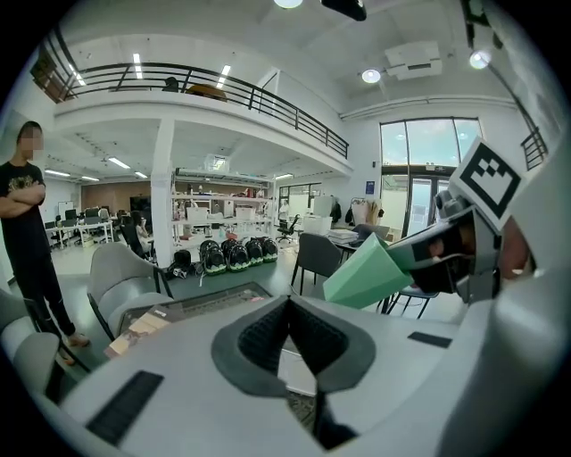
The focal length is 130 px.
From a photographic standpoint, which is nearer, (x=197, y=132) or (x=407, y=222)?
(x=197, y=132)

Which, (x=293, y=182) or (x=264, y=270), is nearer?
(x=264, y=270)

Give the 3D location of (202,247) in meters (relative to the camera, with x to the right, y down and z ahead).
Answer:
(-1.274, 0.313, 1.925)

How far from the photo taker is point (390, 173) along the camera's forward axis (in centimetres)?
357.1

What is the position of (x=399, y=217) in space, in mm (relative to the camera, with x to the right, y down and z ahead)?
(3658, -332, 3527)

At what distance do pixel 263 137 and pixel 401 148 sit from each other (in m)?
4.338

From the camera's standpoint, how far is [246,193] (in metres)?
2.540

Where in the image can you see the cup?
(366, 272)

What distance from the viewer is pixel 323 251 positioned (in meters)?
1.188

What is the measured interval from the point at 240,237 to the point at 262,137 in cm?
201.9

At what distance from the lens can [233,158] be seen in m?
3.922

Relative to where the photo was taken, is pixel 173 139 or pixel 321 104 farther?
pixel 321 104

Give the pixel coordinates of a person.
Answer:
(22, 205)

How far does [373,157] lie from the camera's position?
149.73 inches

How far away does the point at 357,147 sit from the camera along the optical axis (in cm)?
414.7

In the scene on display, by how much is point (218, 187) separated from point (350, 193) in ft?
19.966

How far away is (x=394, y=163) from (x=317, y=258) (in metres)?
4.596

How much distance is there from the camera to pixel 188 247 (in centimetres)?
198.5

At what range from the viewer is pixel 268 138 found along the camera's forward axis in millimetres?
2404
